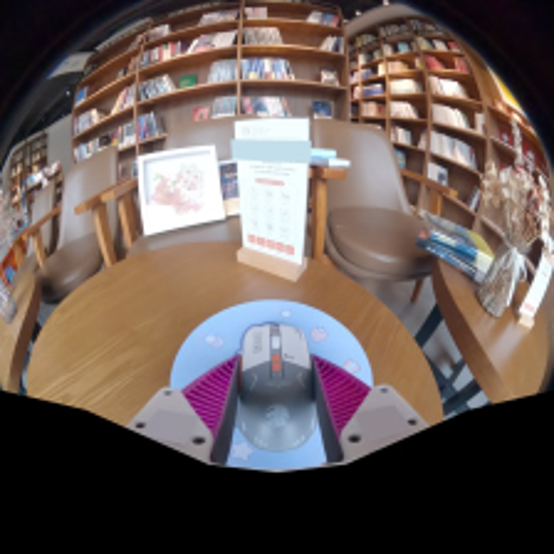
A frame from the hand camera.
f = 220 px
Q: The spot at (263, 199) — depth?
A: 27.4 centimetres, roughly.
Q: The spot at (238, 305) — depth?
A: 26.5 centimetres, roughly.
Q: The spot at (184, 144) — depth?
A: 71.2 centimetres, roughly.
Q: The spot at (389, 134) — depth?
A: 205.3 centimetres, roughly.
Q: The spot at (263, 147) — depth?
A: 22.9 centimetres, roughly.
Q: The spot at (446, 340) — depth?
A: 76.8 centimetres, roughly.
